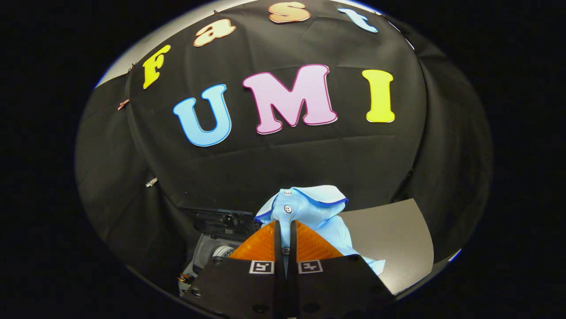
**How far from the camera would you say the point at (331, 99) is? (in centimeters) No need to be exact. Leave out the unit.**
52

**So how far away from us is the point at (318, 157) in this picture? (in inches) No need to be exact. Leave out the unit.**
27

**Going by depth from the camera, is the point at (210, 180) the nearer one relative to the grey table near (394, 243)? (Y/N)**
N.

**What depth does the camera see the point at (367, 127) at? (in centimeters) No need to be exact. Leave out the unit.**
57

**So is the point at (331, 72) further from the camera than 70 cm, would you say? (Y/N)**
N.

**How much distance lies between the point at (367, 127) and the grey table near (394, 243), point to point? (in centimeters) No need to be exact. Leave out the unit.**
58

